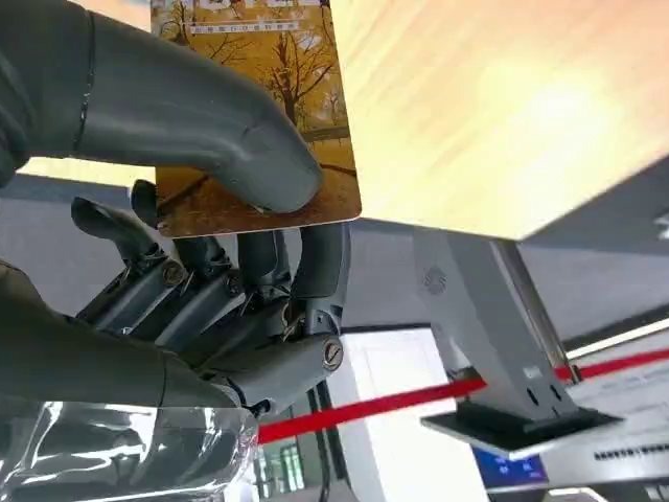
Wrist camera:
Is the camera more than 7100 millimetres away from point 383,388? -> Nope
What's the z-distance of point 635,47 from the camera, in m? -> ~0.363 metres
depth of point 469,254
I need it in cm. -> ~143.7 centimetres
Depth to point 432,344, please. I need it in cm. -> ~373.2 centimetres
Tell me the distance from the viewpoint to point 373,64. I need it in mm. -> ~294 millimetres
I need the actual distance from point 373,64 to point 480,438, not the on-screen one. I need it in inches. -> ~42.7 inches
